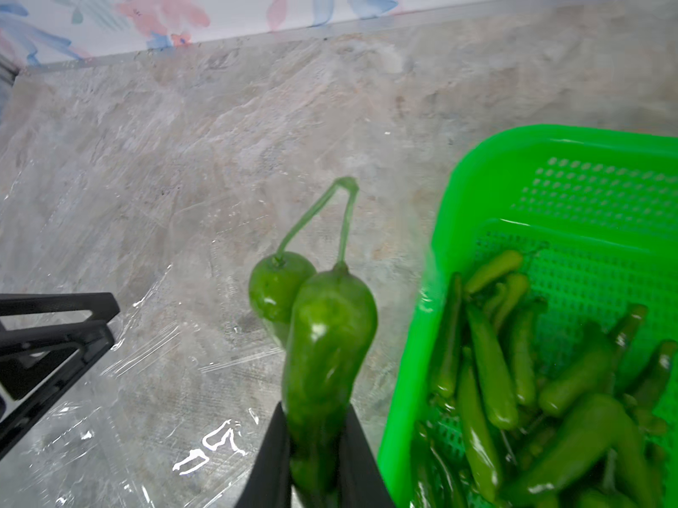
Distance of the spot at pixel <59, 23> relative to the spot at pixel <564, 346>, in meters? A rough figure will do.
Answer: 0.83 m.
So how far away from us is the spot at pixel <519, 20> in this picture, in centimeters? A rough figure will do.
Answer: 36 cm.
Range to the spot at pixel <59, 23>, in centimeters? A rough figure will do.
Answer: 46 cm.
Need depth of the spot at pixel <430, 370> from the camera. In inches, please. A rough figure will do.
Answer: 10 in.
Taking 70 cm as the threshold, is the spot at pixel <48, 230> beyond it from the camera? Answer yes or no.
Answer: No.
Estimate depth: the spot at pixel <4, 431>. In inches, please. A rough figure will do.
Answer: 5 in.
